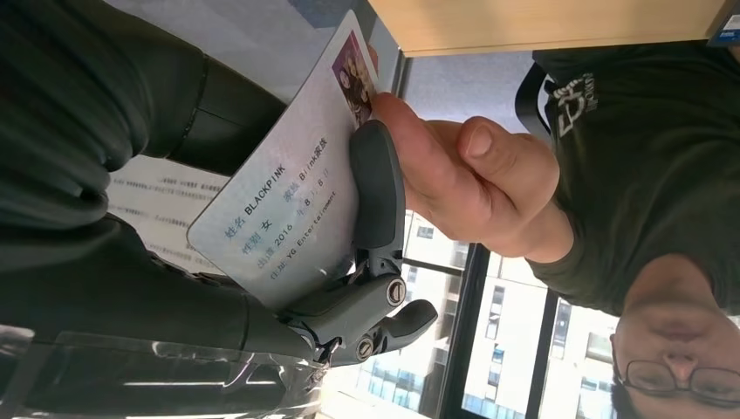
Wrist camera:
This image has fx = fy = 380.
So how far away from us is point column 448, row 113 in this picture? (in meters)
2.940 m.
